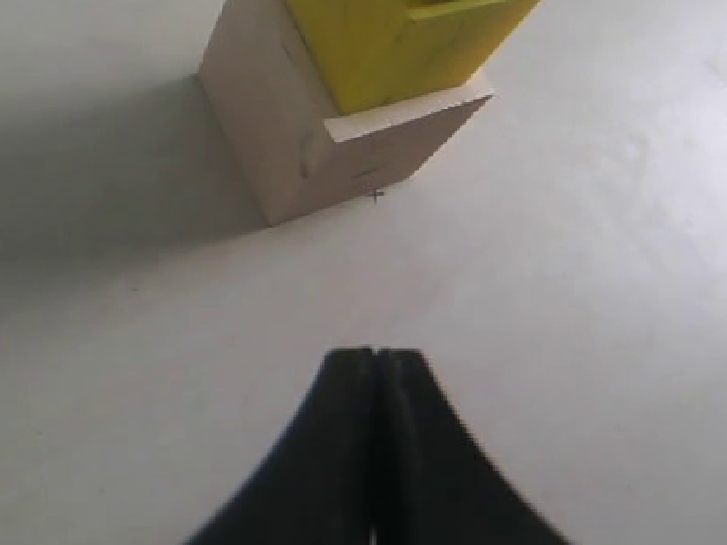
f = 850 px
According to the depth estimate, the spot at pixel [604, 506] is 15.2 inches from the camera.
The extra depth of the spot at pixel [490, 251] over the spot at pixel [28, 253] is 3.2 inches.
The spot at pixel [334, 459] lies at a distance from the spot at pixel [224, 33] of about 11.1 inches.
